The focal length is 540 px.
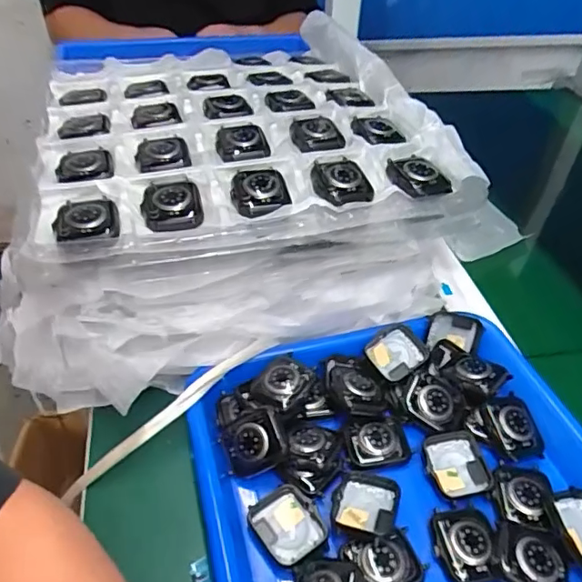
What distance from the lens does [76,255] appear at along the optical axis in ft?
1.063

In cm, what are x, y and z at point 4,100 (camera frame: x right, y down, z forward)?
(-70.2, -46.6, 131.9)

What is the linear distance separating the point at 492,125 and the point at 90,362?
83.8 centimetres

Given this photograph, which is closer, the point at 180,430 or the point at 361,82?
the point at 180,430

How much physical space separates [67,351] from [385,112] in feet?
1.033

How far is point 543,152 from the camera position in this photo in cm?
95.0

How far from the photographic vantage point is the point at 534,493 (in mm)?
339

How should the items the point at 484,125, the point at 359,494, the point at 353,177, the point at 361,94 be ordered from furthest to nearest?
the point at 484,125, the point at 361,94, the point at 353,177, the point at 359,494

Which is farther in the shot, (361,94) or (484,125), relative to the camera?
(484,125)

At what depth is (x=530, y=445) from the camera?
1.201ft

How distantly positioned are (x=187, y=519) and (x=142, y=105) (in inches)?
13.10

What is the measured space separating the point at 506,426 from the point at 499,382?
0.033 m

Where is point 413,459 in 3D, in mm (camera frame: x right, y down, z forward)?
(82, 113, 360)

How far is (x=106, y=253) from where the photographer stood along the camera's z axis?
0.324 metres

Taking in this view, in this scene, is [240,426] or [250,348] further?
[250,348]

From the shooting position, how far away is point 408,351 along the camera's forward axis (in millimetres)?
412

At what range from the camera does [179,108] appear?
45.2cm

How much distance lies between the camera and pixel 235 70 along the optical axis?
545 millimetres

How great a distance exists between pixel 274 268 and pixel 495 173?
0.755 meters

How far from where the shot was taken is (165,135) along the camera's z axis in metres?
0.420

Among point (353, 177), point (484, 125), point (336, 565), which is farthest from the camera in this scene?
point (484, 125)

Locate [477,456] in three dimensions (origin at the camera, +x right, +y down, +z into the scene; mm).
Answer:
(125, 111, 361)

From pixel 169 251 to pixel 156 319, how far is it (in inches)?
2.16
